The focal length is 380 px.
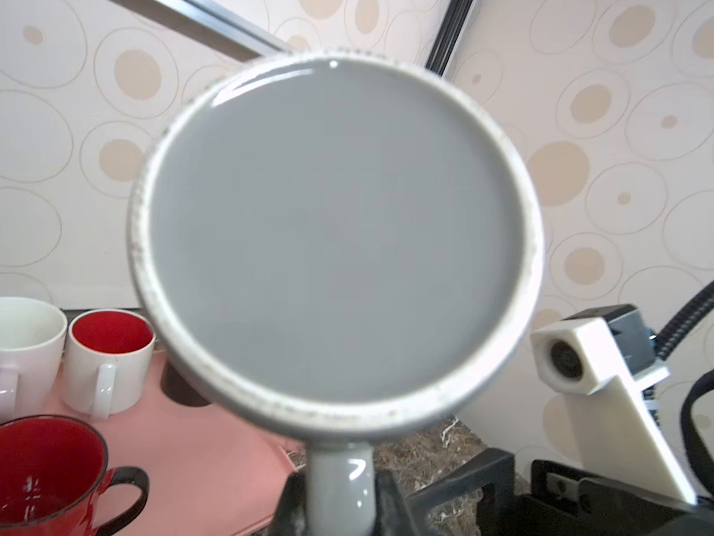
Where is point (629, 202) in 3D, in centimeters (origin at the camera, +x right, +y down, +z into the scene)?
(42.0, -9.5, 61.9)

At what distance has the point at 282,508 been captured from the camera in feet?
0.23

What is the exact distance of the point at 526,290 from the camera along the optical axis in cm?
7.2

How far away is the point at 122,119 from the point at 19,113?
0.363 feet

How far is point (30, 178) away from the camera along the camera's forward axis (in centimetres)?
47.3

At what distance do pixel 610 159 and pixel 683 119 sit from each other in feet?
0.31

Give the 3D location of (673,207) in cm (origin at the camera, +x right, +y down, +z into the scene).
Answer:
(45.9, -8.1, 58.5)

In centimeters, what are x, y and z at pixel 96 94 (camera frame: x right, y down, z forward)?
(-33.6, -20.9, 48.2)

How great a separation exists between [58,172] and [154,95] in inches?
6.25

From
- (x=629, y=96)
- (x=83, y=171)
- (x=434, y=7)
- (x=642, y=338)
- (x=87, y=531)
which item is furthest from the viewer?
(x=434, y=7)

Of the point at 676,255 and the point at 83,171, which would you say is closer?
the point at 83,171

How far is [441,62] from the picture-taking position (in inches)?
32.09

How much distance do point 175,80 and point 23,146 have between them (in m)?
0.20

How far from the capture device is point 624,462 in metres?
0.19

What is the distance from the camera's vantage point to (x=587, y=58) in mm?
663

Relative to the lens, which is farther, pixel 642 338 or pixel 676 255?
pixel 676 255

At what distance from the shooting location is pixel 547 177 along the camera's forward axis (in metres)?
0.70

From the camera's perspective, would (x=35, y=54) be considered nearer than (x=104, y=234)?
Yes

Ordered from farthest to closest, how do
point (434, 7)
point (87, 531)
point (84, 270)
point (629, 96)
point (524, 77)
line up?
point (434, 7) > point (524, 77) > point (629, 96) > point (84, 270) > point (87, 531)

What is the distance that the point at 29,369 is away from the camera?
317mm

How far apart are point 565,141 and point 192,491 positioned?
2.395 feet

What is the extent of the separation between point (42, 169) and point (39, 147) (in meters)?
0.03

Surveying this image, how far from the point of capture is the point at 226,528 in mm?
355
